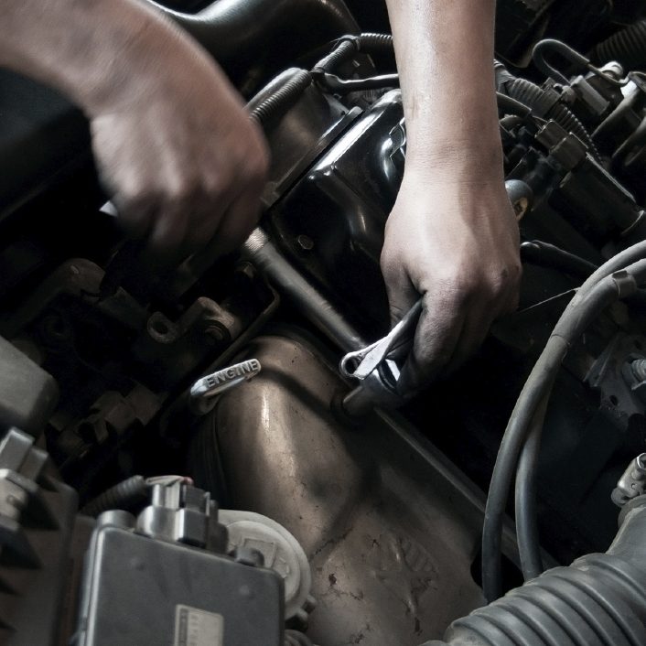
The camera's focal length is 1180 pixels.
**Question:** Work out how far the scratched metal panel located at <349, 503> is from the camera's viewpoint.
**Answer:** 851 mm

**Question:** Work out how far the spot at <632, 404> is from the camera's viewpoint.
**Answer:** 853 mm

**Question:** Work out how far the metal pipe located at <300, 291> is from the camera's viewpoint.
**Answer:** 896 mm

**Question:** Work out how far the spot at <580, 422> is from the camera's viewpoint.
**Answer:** 892 mm

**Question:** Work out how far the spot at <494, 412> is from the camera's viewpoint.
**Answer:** 914 mm

